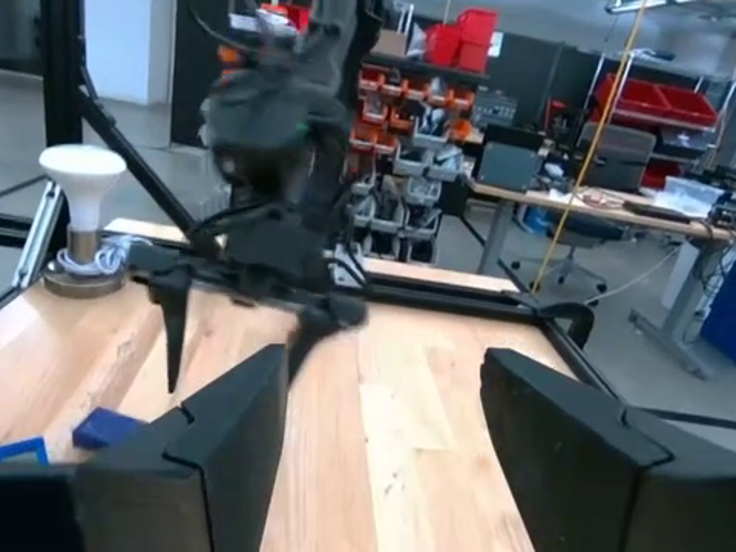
### How far does point (x=627, y=384) lie from the point of view of this shot? Roughly is fine.
roughly 250 cm

### Quick check: how far is point (x=319, y=446) from point (x=397, y=266)? Roughly is fine.
roughly 49 cm

### Tell me which of point (x=384, y=249) and point (x=42, y=31) is more distant from the lens.
point (x=384, y=249)

